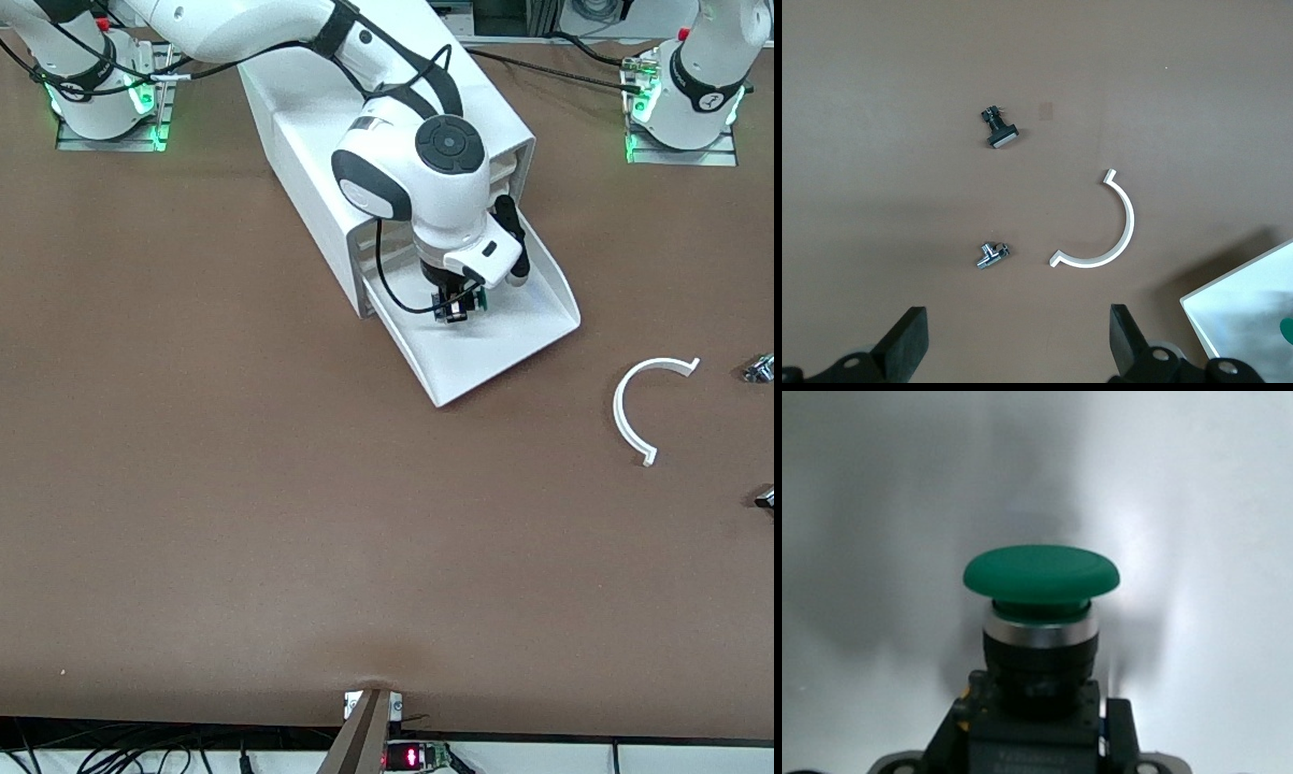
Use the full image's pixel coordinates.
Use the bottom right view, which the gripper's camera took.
The estimate for the length of the green cap @ (1042, 572) is 4 centimeters.
The scene depth at the green cap @ (1042, 572) is 14 centimeters.
